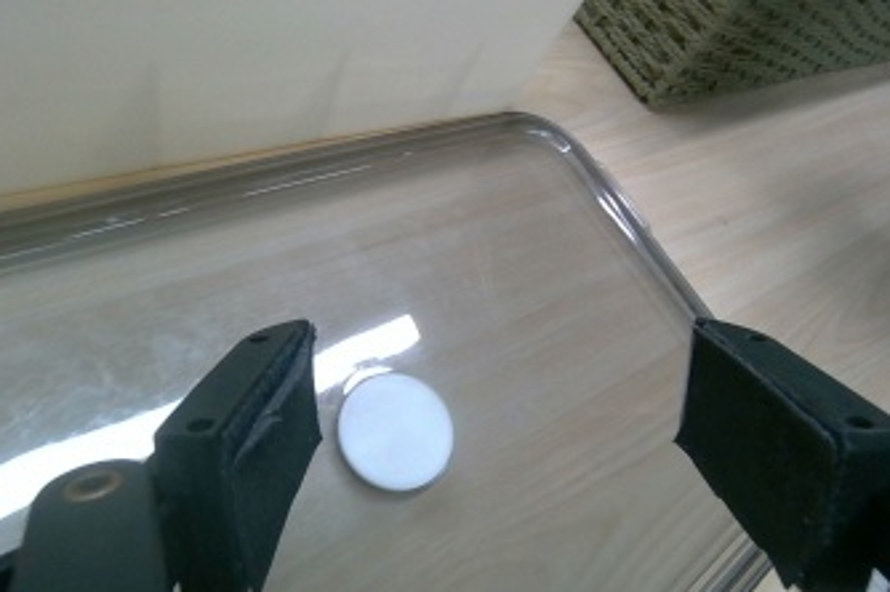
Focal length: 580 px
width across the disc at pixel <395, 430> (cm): 3.4
